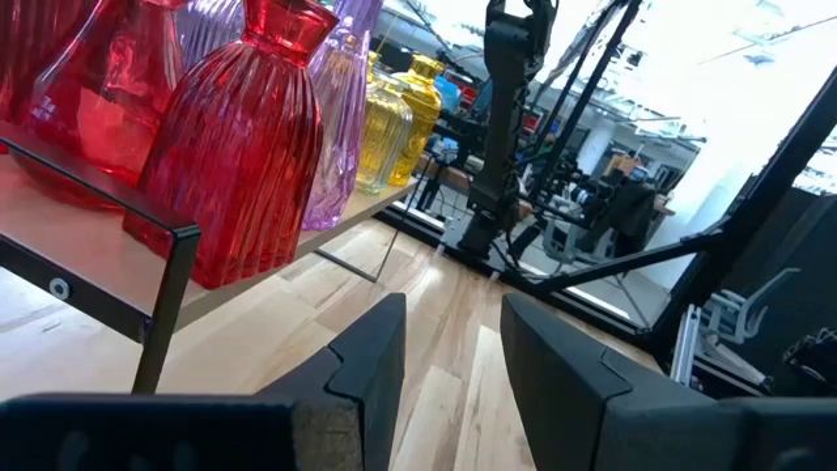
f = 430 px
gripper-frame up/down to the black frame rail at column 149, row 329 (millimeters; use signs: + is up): -19
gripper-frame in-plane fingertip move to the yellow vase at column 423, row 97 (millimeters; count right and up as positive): (-10, 45)
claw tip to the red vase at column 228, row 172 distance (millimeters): 104
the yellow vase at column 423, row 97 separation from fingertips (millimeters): 321
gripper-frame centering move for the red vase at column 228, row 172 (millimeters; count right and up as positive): (-82, 25)
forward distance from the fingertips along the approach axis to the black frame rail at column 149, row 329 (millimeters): 21
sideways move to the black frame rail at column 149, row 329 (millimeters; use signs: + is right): -98
